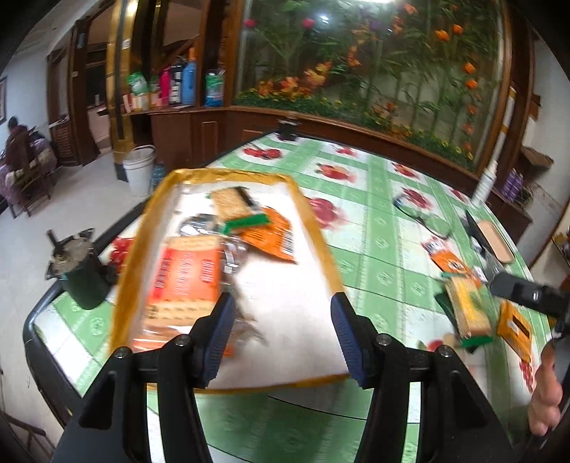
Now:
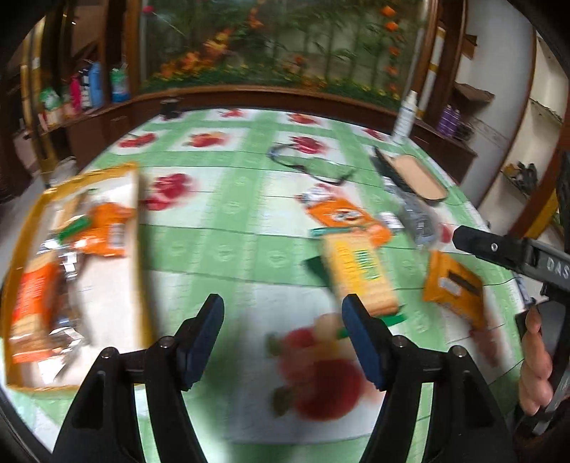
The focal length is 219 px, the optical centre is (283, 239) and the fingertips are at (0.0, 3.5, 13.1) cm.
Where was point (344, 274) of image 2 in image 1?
[465, 306]
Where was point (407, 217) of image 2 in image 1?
[489, 273]
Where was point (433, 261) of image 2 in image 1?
[503, 308]
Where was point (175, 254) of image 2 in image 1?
[344, 271]
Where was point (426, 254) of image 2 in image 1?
[498, 303]
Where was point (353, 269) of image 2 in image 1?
[469, 303]
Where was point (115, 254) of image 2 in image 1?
[289, 258]
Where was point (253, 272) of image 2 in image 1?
[405, 297]
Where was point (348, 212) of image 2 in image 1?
[456, 263]
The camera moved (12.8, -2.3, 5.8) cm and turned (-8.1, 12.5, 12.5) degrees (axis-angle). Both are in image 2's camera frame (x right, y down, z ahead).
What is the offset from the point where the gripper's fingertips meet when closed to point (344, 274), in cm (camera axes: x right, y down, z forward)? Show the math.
In image 1: (465, 306)
Lens distortion: too large to triangulate
Depth ~ 17.4 cm
Right of the camera ~ 5.1 cm
Down from the camera ~ 2.9 cm
Offset = (right, down, depth) - fingertips = (5.1, 2.9, 17.4) - (0.0, 3.5, 13.1) = (5.1, -0.6, 4.3) cm
Would closing now pinch that exact spot? no
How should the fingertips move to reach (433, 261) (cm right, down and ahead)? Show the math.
In image 1: (503, 308)
Lens distortion: too large to triangulate
Depth ~ 21.8 cm
Right of the camera ~ 18.2 cm
Down from the camera ~ 2.7 cm
Offset = (right, down, depth) - fingertips = (18.2, 2.7, 21.8) - (0.0, 3.5, 13.1) = (18.2, -0.8, 8.7) cm
Would closing now pinch that exact spot? no
